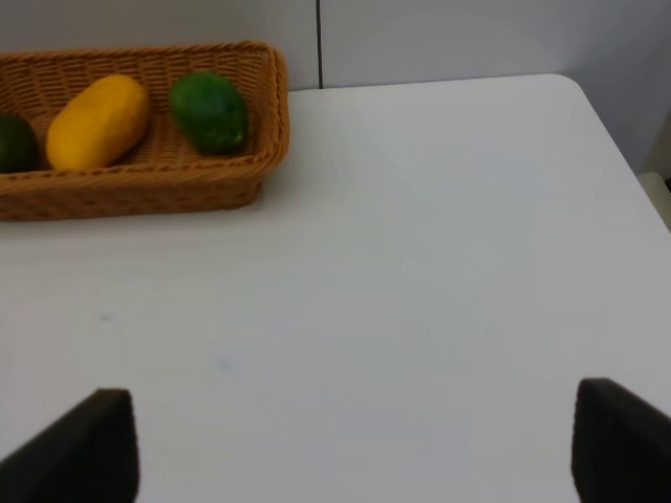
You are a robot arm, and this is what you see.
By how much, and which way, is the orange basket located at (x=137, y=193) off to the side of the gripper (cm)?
Left: 16.2 centimetres
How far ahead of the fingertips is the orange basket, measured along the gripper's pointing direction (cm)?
39.6 centimetres
